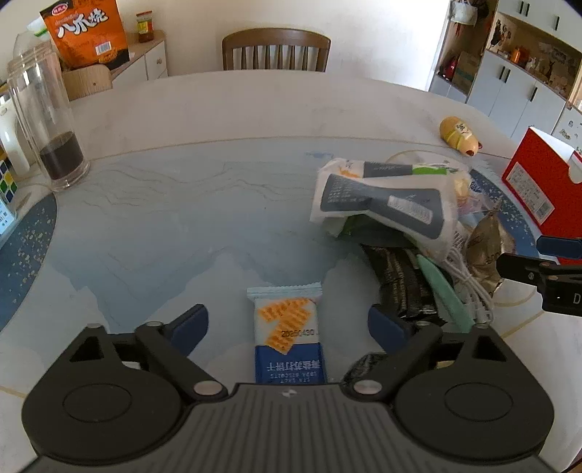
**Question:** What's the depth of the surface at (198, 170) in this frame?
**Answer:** 271 mm.

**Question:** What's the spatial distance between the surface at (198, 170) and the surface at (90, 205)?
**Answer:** 125 mm.

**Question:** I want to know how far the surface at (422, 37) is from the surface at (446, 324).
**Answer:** 1417 mm.

